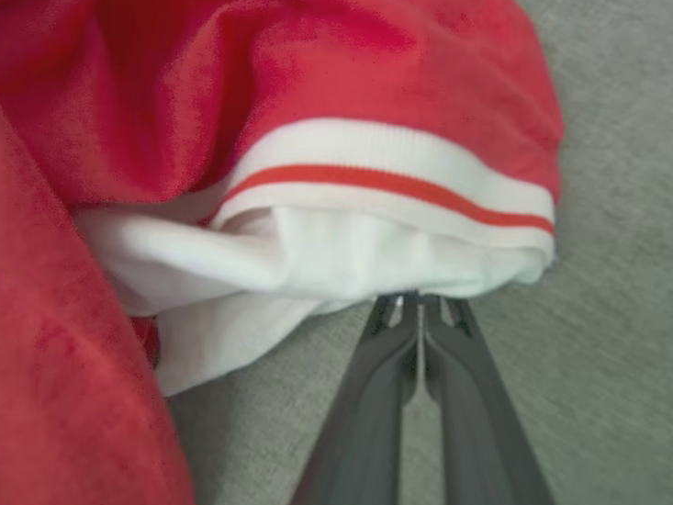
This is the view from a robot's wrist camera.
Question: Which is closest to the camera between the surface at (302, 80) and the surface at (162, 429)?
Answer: The surface at (302, 80).

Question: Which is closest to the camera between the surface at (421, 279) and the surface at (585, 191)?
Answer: The surface at (421, 279).

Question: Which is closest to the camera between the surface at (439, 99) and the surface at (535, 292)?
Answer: The surface at (439, 99).

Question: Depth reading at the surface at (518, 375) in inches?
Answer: 4.3 inches.

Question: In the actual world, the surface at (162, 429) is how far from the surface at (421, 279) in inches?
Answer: 2.9 inches.

